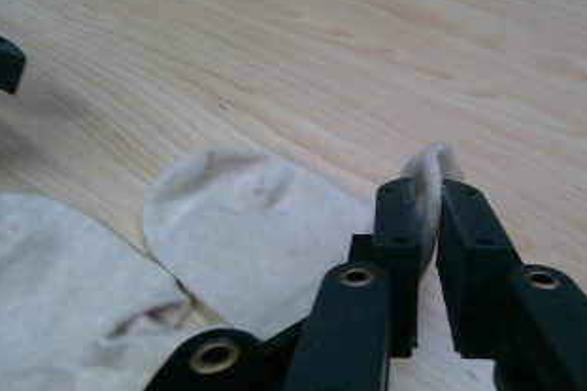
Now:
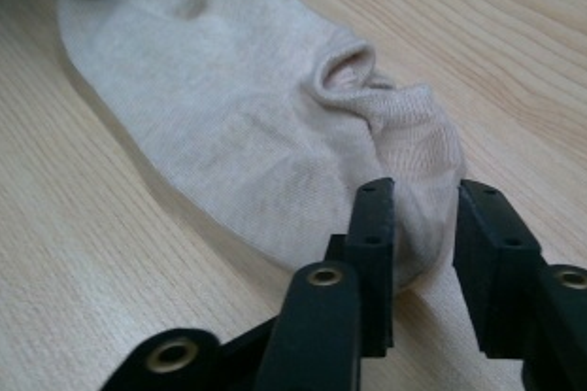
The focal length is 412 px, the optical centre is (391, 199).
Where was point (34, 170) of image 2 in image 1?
out of view
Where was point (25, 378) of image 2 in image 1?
out of view
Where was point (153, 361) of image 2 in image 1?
on the gripper
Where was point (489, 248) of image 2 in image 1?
on the gripper
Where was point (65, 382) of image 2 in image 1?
out of view
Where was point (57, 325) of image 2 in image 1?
out of view
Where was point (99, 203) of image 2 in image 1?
out of view
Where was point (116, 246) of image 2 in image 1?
out of view
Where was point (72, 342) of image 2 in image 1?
out of view
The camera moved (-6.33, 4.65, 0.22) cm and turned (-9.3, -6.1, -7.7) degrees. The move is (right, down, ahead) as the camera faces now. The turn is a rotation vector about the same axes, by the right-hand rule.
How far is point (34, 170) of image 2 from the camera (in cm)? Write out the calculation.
Same point in image 1: out of view, so can't triangulate
Depth by eye ≈ 13.9 cm
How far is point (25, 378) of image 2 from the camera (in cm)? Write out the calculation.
Same point in image 1: out of view, so can't triangulate
Depth by eye ≈ 10.7 cm
